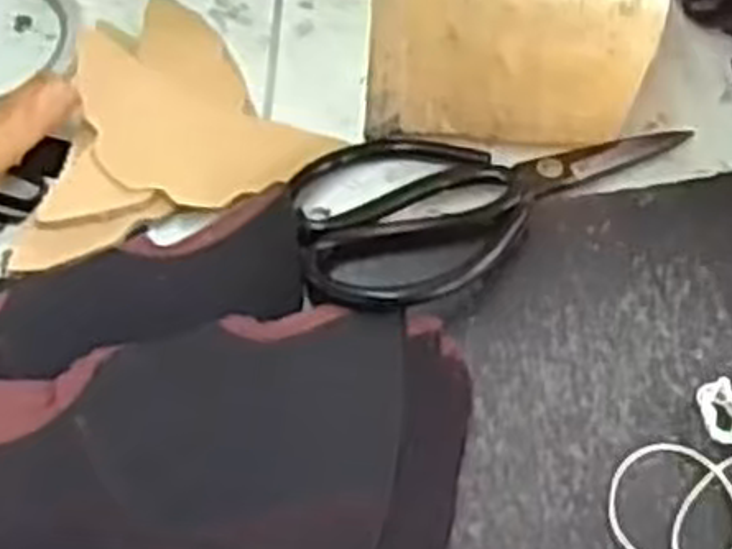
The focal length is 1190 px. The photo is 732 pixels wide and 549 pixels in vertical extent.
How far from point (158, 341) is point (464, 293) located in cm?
12.5

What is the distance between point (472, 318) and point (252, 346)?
0.305 feet

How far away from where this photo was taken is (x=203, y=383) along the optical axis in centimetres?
47.5

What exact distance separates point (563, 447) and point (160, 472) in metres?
0.15

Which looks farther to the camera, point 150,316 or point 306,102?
point 306,102

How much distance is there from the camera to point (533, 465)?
1.564 ft

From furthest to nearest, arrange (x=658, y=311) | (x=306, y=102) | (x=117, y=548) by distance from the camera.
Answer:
1. (x=306, y=102)
2. (x=658, y=311)
3. (x=117, y=548)

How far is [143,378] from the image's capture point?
47.8cm

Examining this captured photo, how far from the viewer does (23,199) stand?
1.811ft

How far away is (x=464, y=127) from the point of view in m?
0.54

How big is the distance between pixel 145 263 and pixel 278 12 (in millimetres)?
154

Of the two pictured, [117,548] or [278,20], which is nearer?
[117,548]

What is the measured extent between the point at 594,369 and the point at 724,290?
70 millimetres

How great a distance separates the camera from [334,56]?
583mm

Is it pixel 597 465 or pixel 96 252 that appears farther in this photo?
pixel 96 252

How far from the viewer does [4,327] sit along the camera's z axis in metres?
0.51

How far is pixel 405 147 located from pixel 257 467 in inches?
6.66

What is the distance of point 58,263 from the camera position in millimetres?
533

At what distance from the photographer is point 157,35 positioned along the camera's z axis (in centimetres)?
58.5

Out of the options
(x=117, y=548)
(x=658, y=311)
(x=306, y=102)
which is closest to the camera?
(x=117, y=548)

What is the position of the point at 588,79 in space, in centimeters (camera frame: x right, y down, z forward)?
(9.5, -8.4, 50.0)

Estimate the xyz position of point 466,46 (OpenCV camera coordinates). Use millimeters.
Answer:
(41, -94, 487)

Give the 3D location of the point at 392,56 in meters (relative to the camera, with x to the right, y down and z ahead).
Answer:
(0.011, -0.091, 0.499)
